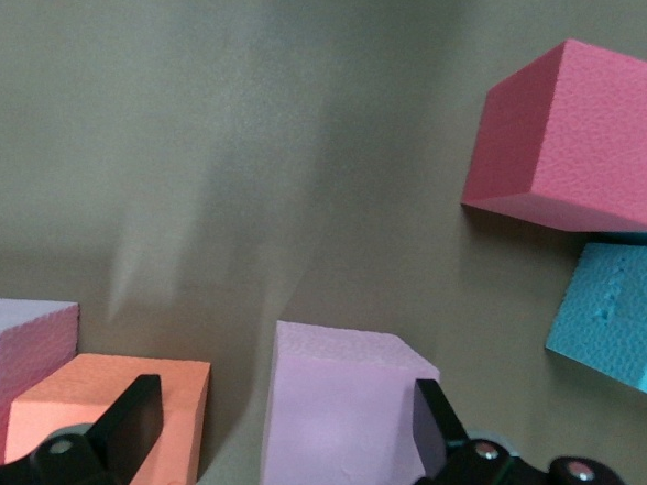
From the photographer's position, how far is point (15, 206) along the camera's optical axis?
0.635ft

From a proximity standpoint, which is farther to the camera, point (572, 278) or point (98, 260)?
point (572, 278)

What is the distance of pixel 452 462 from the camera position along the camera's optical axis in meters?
0.101

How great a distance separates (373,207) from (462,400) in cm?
11.0

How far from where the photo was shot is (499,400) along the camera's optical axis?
0.223 m

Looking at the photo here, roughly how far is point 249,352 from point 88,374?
0.229 ft

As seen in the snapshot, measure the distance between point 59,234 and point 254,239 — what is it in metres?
0.091

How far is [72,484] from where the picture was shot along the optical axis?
86 mm

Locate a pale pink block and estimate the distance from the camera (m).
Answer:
(340, 411), 0.153 m

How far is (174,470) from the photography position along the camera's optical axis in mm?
148

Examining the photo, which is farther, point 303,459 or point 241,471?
point 241,471

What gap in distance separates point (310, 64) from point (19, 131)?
140mm

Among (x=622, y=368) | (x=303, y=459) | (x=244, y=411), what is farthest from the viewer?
(x=244, y=411)

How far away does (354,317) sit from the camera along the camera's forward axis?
0.698 feet

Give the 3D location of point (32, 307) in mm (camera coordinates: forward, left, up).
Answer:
(181, 126, -28)

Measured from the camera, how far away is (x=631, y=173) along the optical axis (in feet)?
0.533

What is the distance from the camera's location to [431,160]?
0.214 metres

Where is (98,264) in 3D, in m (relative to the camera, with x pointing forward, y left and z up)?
(0.199, 0.106, -0.010)
